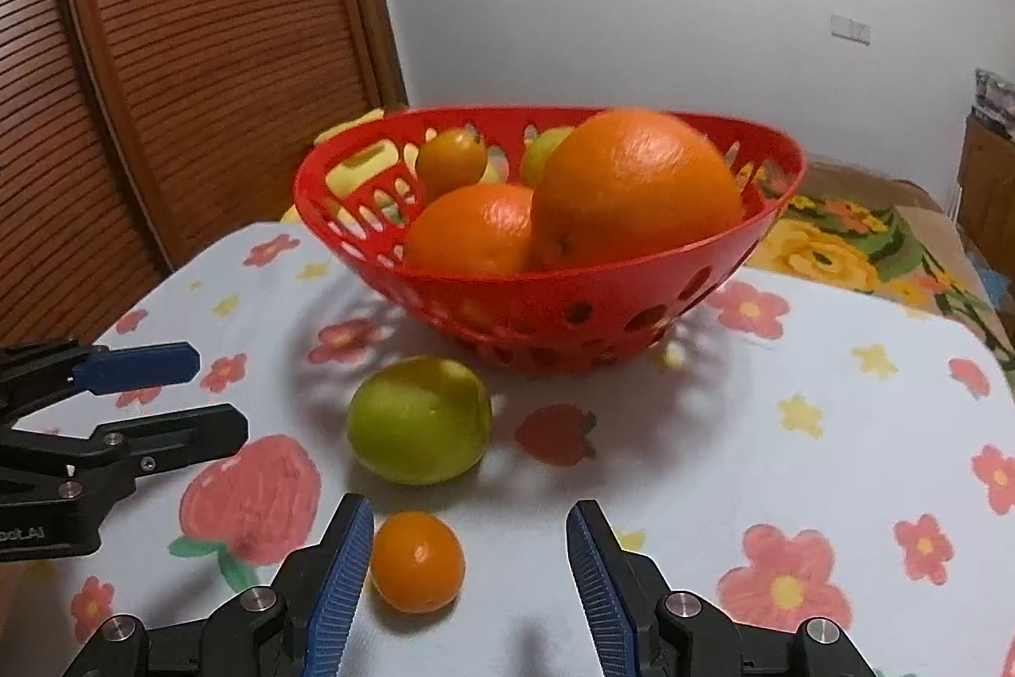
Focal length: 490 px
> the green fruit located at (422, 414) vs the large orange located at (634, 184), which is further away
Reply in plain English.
That would be the green fruit.
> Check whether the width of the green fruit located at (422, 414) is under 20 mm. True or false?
False
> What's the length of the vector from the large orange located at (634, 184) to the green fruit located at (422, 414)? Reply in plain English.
About 106 mm.
